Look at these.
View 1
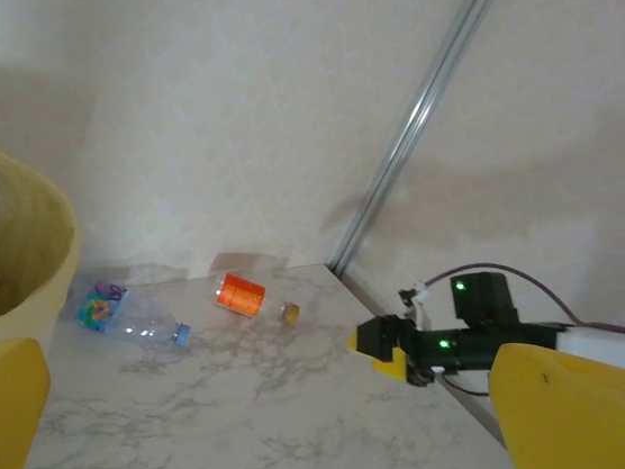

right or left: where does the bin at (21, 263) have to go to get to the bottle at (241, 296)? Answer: Right.
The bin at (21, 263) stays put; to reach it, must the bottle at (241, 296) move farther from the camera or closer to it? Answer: Closer.
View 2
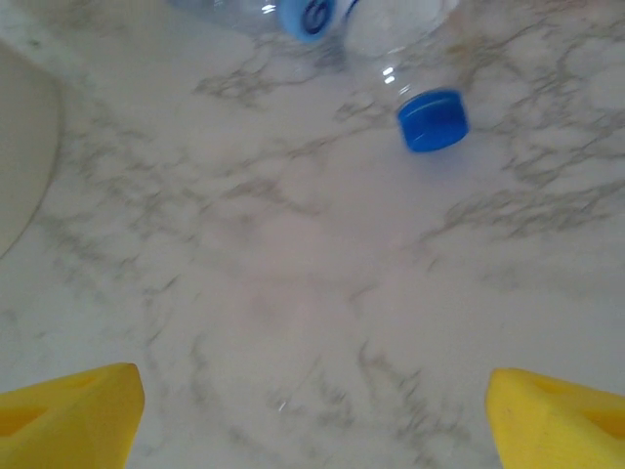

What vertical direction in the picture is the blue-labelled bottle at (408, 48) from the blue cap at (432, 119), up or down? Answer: Up.
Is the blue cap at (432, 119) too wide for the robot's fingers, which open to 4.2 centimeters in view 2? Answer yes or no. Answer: No.
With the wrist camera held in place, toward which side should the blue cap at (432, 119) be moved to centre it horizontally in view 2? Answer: Left.
